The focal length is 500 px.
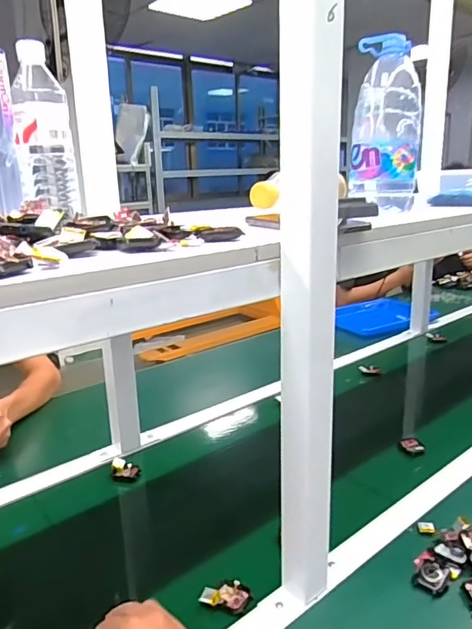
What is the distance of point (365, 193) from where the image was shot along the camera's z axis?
0.70m

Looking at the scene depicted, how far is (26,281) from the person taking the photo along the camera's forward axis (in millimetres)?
354

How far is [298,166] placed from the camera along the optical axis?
1.480 feet

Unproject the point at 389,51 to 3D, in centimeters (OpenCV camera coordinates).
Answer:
(21.4, -36.6, 69.8)

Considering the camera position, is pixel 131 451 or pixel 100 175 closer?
pixel 100 175

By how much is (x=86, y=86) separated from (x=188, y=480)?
0.70 meters

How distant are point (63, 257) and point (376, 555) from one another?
0.54 metres

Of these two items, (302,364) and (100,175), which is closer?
(302,364)

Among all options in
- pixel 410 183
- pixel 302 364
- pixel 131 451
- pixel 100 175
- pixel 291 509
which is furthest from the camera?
pixel 131 451

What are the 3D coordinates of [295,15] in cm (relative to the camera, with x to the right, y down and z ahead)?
(4.9, -24.8, 41.5)

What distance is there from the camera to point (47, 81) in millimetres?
620

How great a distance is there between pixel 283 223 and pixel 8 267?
250 millimetres

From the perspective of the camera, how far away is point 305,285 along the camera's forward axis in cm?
47.3

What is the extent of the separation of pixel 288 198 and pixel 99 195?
1.378 ft

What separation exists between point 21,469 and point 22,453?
3.2 cm

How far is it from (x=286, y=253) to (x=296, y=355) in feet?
0.33

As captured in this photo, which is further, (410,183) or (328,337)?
(410,183)

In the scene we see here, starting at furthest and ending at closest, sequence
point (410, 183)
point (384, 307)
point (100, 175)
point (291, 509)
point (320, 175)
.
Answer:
point (384, 307) → point (100, 175) → point (410, 183) → point (291, 509) → point (320, 175)

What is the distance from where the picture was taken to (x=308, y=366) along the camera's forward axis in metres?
0.49

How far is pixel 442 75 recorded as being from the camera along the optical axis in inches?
48.11

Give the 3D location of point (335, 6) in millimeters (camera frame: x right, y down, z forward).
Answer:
(83, -256, 416)

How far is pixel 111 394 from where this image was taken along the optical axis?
2.814 feet

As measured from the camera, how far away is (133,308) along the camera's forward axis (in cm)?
39.9
